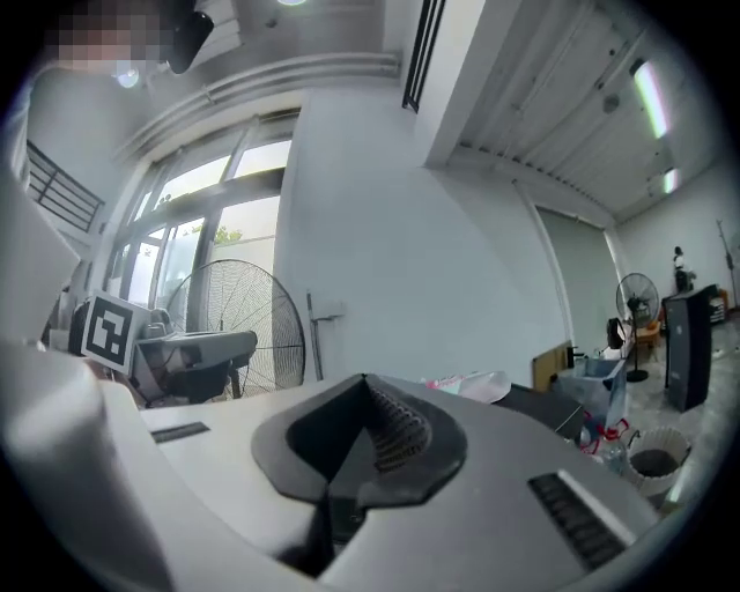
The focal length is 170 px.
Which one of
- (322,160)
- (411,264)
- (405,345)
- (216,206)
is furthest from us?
(216,206)

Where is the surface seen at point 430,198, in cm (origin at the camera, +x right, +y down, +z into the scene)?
(46.9, -71.7, 119.4)

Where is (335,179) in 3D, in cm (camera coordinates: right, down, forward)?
(-25.0, -85.3, 117.6)

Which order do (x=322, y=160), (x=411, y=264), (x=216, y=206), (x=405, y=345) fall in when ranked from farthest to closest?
(x=216, y=206) → (x=322, y=160) → (x=411, y=264) → (x=405, y=345)

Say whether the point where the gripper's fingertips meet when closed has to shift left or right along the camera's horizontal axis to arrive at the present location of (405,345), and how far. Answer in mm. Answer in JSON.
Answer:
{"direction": "right", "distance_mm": 211}

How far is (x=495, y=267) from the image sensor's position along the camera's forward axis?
1.106 m

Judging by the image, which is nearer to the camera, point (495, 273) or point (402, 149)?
point (495, 273)

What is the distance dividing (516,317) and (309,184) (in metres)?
1.810

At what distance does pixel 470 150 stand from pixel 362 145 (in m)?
1.041

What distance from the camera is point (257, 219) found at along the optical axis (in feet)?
4.763

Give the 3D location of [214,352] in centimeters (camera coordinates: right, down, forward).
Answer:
(-15.5, 6.0, 13.7)

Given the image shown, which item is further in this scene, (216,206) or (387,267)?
(216,206)

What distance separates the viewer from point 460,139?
3.927ft

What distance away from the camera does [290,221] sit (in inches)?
42.25

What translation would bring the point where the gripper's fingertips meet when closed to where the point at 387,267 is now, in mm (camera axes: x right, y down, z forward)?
(121, -203, 934)

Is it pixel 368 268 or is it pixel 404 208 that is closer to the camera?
pixel 368 268

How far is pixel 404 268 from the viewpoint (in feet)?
3.435

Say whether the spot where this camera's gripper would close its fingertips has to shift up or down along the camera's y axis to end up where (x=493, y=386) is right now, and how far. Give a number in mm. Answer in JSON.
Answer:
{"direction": "down", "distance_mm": 208}

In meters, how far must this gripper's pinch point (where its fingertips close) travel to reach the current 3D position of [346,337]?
0.860

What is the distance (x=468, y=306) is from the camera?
102.4 cm

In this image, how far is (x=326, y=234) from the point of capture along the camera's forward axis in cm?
106.6

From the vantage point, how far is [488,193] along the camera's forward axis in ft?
4.190

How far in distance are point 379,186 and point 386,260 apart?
60.9 centimetres

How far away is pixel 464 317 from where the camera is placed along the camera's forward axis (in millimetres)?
1007

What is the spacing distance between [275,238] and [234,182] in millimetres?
1269

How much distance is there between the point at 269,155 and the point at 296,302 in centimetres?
202.9

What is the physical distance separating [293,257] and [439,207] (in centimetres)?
109.4
